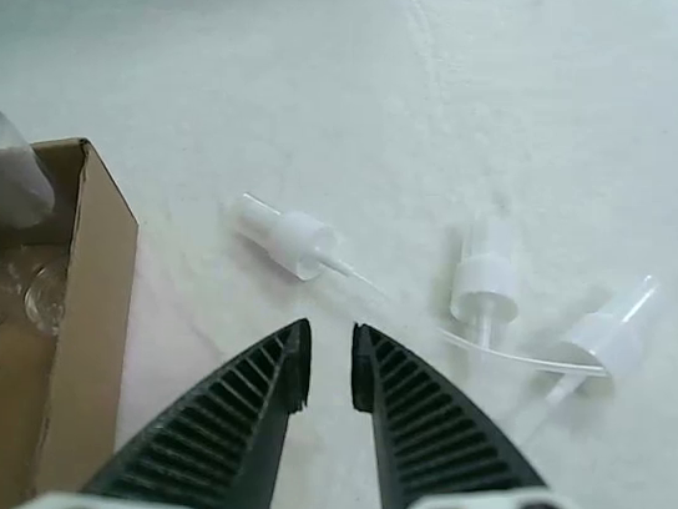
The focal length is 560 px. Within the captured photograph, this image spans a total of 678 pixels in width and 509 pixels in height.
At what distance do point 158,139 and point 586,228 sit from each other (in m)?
0.186

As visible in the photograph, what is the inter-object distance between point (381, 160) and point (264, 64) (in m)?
0.085

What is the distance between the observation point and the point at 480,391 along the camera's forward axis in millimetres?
190

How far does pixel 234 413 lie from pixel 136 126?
0.200 m

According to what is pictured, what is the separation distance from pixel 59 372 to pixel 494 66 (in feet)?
0.721

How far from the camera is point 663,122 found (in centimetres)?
24.1

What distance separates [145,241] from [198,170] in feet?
0.132

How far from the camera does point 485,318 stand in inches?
7.76

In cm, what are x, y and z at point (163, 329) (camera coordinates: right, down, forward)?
(-6.5, 2.8, 20.8)

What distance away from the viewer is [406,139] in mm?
247

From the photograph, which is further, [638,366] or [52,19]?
[52,19]

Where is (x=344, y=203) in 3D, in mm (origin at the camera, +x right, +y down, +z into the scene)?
(2, -21, 232)

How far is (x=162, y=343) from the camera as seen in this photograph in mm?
205

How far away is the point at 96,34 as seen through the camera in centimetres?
30.2

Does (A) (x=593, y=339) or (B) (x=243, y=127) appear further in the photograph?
(B) (x=243, y=127)

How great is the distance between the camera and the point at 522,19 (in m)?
0.278

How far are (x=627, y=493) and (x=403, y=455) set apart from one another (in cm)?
12.0

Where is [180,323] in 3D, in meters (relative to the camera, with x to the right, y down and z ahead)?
(-0.059, 0.026, 0.208)

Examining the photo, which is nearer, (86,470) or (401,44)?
(86,470)

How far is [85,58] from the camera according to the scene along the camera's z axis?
29.3cm

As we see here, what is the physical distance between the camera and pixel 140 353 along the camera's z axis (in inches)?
8.01
